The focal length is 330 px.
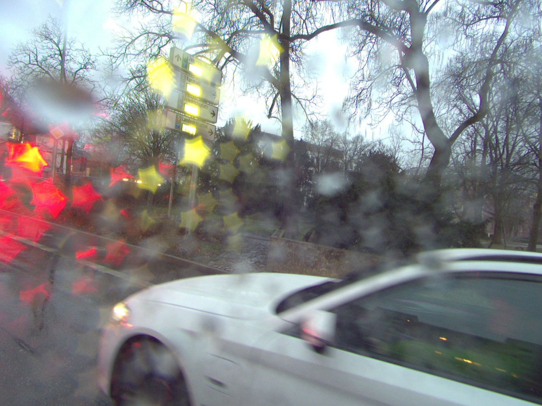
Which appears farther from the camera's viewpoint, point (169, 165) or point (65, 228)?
point (169, 165)

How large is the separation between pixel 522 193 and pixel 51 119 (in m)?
32.0

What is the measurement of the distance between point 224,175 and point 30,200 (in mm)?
16632

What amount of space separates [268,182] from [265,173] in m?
2.66

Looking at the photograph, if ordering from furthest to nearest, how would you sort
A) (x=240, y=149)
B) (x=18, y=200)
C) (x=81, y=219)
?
(x=240, y=149)
(x=18, y=200)
(x=81, y=219)

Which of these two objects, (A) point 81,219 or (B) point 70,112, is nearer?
(A) point 81,219

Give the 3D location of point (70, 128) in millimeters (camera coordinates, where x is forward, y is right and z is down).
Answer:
(17810, -10432, -3738)

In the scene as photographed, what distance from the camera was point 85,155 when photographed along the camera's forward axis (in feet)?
48.4

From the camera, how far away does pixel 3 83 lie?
13.0m

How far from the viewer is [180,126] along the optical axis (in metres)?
9.72

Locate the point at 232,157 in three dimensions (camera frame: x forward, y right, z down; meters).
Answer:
(30.62, -3.45, -3.99)

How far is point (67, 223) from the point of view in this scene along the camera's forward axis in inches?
489

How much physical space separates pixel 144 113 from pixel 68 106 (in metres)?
7.15

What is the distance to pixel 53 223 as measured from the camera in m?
12.2

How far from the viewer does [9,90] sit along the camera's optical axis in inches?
519

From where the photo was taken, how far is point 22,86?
52.0 ft

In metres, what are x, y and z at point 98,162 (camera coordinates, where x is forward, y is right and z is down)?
(14.99, -7.60, -1.73)

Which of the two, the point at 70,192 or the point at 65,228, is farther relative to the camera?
the point at 70,192

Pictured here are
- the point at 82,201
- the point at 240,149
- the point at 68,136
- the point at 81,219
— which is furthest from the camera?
the point at 240,149

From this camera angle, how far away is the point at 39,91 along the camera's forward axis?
13.6m

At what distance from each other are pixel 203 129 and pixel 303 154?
1308 inches

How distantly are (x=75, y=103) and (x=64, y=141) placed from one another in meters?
1.62

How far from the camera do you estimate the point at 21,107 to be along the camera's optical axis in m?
13.4
